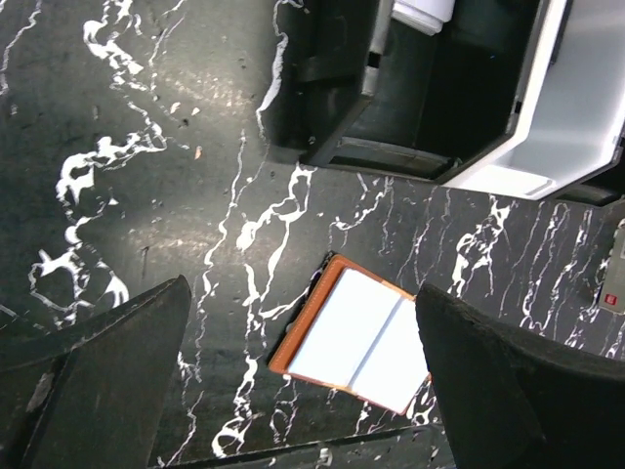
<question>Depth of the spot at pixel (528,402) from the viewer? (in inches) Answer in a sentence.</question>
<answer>The estimated depth of the spot at pixel (528,402) from the camera is 2.9 in.</answer>
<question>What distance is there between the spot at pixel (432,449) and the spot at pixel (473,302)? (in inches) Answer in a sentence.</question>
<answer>The distance of the spot at pixel (432,449) from the spot at pixel (473,302) is about 7.4 in.</answer>
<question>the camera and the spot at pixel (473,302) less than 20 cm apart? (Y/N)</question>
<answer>N.</answer>
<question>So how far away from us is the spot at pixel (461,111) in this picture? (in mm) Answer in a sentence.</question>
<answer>Along the camera's viewing axis, the spot at pixel (461,111) is 268 mm out.</answer>
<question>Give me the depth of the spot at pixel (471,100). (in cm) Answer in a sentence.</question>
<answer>From the viewpoint of this photo, the spot at pixel (471,100) is 26.2 cm away.</answer>
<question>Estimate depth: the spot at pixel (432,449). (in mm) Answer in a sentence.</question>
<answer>The z-distance from the camera to the spot at pixel (432,449) is 440 mm.</answer>
